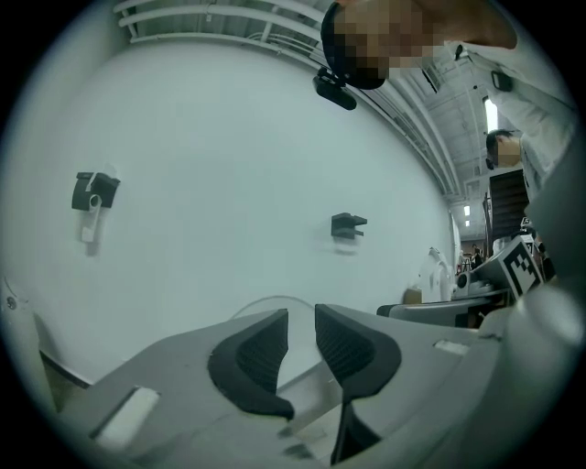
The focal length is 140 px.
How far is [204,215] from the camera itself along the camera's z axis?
0.43 metres

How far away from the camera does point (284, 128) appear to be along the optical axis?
0.61 metres

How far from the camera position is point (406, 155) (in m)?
1.37

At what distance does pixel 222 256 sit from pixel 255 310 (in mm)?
293

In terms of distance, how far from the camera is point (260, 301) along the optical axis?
23.7 cm

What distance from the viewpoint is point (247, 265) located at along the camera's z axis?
1.578ft

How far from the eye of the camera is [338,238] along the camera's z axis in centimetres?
67.3

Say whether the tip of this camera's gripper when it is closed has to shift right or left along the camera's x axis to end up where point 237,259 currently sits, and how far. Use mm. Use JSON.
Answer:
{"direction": "left", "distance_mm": 218}

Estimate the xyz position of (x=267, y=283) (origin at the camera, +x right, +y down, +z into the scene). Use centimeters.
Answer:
(-10.8, 18.7, 50.4)

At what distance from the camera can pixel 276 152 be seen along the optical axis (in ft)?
1.90

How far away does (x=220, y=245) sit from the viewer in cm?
44.9

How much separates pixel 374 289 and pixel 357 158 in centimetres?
87.0

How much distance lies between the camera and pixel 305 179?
63.0 centimetres

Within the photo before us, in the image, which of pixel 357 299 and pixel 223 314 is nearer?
pixel 223 314

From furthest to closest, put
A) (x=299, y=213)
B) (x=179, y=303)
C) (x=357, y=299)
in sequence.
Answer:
(x=357, y=299)
(x=299, y=213)
(x=179, y=303)

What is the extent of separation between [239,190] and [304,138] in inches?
18.52

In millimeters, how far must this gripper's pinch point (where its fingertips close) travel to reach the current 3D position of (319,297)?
542

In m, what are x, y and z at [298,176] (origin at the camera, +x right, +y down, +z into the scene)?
(0.013, -0.274, 0.617)

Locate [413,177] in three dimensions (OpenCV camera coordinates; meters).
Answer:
(1.449, -0.711, 1.328)

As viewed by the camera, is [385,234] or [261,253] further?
[385,234]

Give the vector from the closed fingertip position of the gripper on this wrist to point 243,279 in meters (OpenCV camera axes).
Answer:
(-0.200, 0.111, 0.357)

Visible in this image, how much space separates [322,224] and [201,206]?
511 millimetres

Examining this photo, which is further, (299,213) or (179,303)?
(299,213)

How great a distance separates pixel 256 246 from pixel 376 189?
90.4 cm

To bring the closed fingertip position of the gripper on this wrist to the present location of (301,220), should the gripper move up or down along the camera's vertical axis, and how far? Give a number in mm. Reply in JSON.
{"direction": "up", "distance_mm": 116}

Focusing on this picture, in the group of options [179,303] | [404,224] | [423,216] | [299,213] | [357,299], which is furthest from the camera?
[423,216]

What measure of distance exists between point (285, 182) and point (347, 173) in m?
0.43
